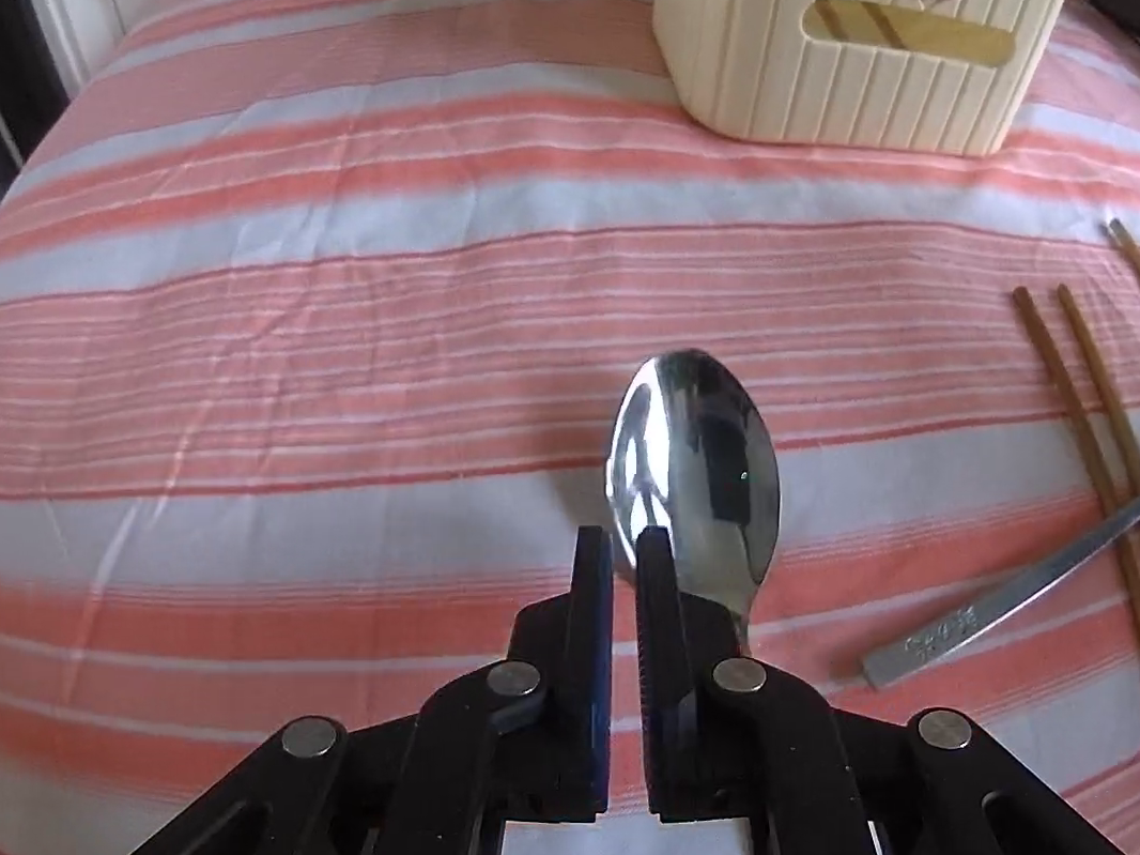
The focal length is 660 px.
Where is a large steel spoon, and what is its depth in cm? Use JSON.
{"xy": [693, 466], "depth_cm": 14.6}
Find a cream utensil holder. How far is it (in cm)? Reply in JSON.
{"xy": [858, 0], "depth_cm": 19.7}
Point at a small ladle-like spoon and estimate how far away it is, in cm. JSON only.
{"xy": [1091, 535], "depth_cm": 14.9}
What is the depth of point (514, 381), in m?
0.174
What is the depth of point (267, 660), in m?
0.126
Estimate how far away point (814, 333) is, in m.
0.190
